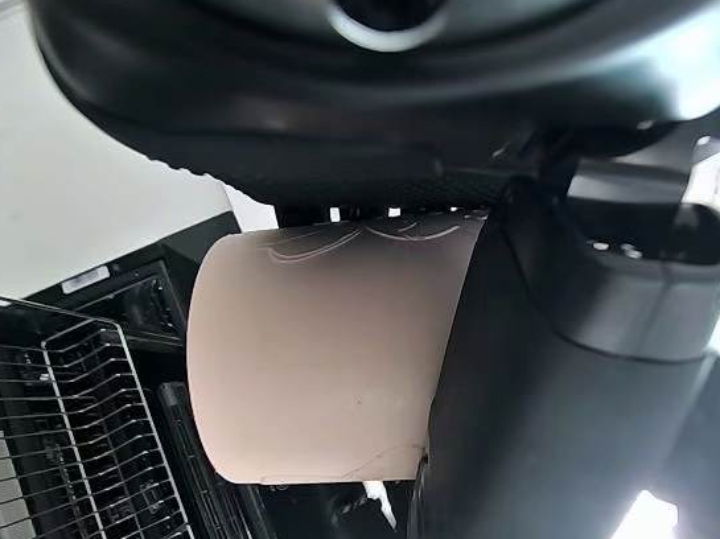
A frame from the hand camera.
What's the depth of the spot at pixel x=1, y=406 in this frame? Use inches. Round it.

Around 19 in.

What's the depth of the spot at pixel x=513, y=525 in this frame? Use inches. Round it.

Around 3 in.

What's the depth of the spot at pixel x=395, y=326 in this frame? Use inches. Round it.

Around 3 in.

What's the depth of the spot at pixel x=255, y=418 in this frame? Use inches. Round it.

Around 4 in.

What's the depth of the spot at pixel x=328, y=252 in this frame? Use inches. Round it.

Around 4 in.

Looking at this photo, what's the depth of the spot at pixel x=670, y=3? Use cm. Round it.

4 cm, roughly.

